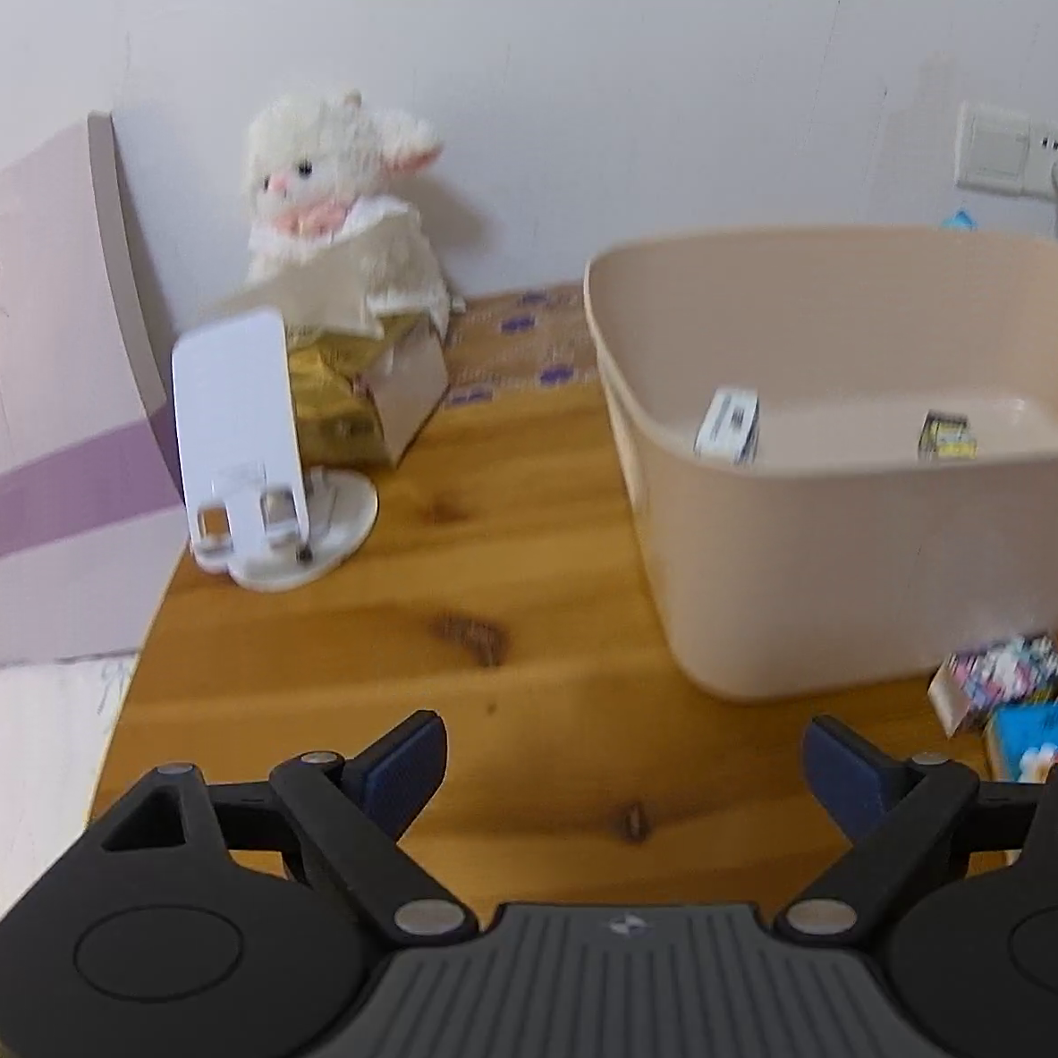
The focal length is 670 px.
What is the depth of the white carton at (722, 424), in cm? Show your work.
Actual size: about 2.2 cm
Opposite edges: (702, 422), (757, 429)
Size in the image = sqrt((757 - 702)^2 + (429 - 422)^2) = 55 px
Depth = focal length * actual size / size in the image = 670 * 2.2 / 55 = 26.8 cm
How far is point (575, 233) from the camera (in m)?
0.535
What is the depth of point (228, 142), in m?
0.404
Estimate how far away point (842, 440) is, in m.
0.352
